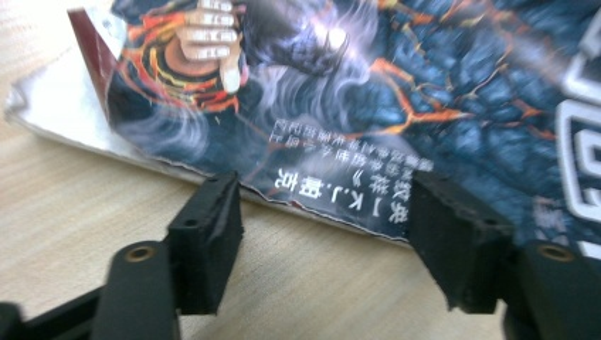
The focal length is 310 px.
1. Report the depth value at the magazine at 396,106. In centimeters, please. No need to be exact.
13cm
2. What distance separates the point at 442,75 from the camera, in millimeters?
142mm
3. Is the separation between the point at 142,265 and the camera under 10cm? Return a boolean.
true
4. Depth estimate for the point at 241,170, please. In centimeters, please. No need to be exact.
10cm
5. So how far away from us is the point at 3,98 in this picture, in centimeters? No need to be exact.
13cm
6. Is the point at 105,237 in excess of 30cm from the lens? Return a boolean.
false
